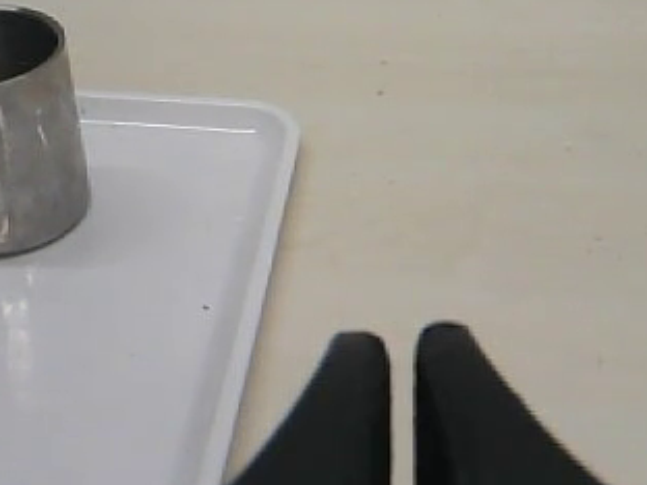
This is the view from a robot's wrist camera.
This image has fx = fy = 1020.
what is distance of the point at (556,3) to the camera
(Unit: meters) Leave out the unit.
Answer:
0.641
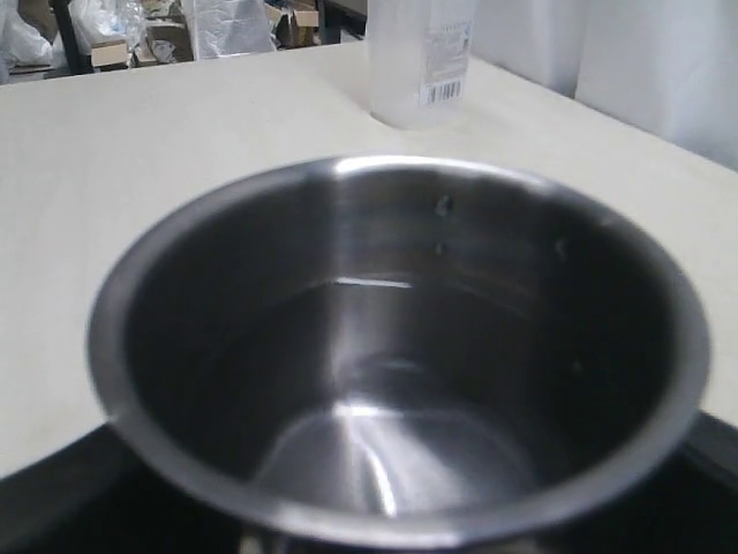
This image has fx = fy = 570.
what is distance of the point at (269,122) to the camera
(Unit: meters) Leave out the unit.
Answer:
0.418
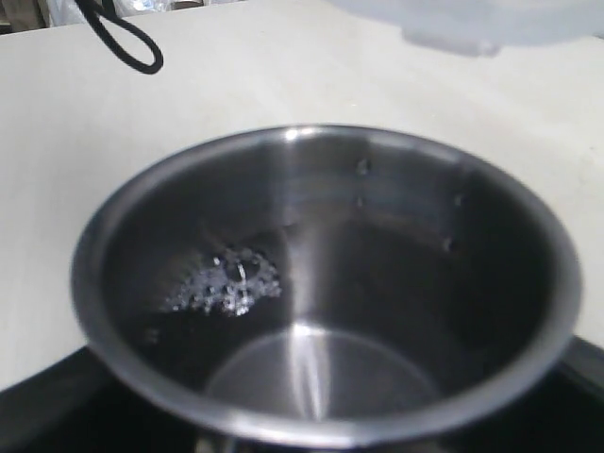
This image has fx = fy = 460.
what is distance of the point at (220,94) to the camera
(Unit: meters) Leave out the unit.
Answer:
0.322
